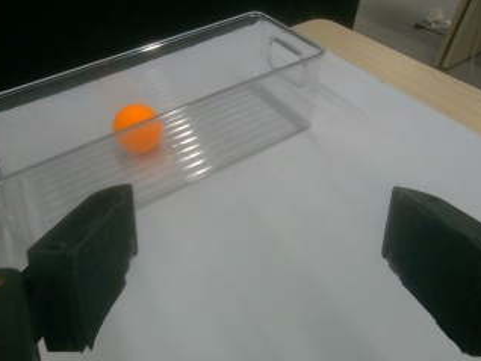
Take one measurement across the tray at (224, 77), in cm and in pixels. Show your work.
Physical size ≈ 12.0 cm
Edge pixels: (120, 55), (165, 194)
Apparent size = √((165 − 120)² + (194 − 55)²) = 146 px
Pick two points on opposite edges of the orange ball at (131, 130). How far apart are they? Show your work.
Physical size ≈ 2.4 cm
Edge pixels: (117, 138), (152, 120)
Apparent size = √((152 − 117)² + (138 − 120)²) = 39 px
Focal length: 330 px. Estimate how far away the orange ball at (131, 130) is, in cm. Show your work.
Depth = focal length × physical size ÷ apparent size = 330 × 2.4 ÷ 39 = 20.3 cm
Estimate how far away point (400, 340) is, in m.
0.18
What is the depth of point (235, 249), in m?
0.23
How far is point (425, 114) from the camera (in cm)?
30.8
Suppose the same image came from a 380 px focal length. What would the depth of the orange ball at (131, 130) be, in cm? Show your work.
Depth = focal length × physical size ÷ apparent size = 380 × 2.4 ÷ 39 = 23.4 cm
